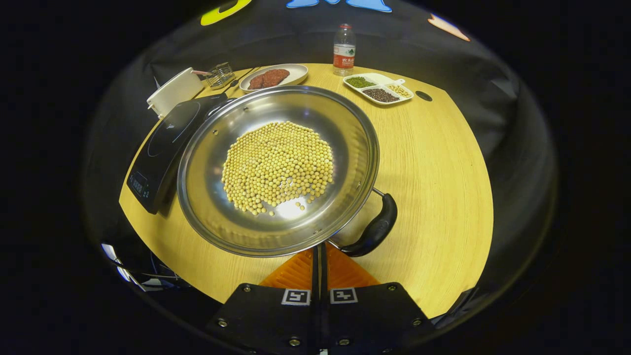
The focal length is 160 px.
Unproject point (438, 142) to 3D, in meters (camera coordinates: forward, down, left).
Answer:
(0.244, -0.090, -0.250)

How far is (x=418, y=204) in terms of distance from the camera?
0.197 meters

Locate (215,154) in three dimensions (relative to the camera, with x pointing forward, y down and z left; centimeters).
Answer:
(22.2, -5.1, 16.7)

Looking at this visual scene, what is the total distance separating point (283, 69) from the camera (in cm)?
37.6

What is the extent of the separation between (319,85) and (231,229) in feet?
1.403

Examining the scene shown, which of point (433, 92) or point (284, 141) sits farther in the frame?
point (433, 92)

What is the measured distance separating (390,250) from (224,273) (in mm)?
237

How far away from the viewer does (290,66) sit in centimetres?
39.1

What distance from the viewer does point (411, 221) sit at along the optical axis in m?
0.188

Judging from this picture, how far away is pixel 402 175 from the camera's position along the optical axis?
0.221 meters

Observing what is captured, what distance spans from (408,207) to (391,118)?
0.212 metres

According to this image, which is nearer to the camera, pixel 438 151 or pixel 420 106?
pixel 438 151

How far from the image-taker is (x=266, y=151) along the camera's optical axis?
228 millimetres

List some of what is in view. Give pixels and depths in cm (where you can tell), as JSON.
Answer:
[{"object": "wire basket", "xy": [219, 74]}, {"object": "black induction cooktop", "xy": [167, 143]}, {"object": "water bottle", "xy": [343, 49]}, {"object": "white toaster", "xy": [173, 91]}, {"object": "wooden table", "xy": [443, 187], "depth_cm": 20.3}, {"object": "steel pot", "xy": [278, 167], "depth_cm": 21.5}]

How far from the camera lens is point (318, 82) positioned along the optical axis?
0.365 meters

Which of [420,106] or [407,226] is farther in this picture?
[420,106]

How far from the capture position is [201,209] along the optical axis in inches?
6.56

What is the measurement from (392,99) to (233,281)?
19.55 inches
